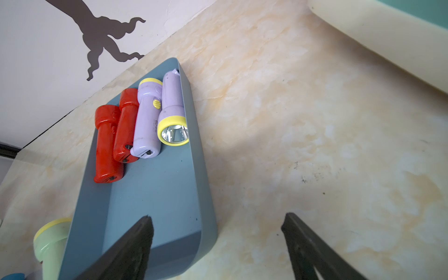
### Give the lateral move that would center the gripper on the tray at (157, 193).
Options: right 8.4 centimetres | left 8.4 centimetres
left 8.4 centimetres

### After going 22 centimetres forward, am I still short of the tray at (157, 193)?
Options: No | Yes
No

